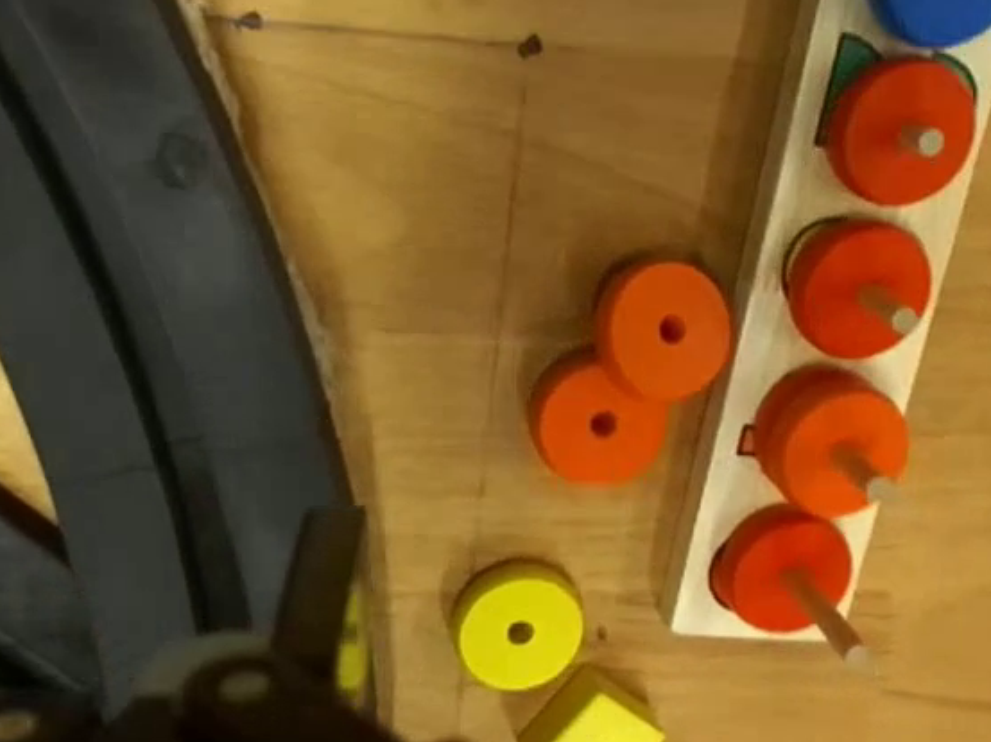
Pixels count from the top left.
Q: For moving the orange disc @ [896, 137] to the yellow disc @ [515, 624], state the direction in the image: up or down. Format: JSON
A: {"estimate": "down"}
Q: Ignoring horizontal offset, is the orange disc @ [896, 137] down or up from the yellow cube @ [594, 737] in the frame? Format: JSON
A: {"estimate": "up"}
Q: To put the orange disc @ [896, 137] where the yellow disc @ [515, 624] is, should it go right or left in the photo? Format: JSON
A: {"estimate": "left"}
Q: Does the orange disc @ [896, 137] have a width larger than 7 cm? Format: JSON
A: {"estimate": false}
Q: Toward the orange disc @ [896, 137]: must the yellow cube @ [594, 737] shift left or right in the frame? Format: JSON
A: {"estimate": "right"}
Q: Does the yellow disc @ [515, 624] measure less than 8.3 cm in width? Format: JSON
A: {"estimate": true}
